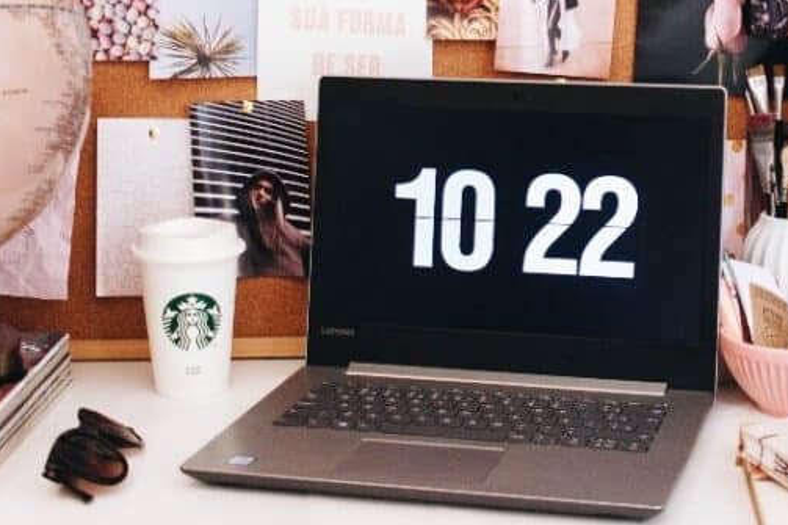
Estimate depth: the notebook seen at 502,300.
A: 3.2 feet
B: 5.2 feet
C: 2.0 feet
B

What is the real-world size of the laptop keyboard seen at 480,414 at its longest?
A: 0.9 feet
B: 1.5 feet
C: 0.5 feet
A

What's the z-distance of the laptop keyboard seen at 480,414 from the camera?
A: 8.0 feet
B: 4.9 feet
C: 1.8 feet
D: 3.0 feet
B

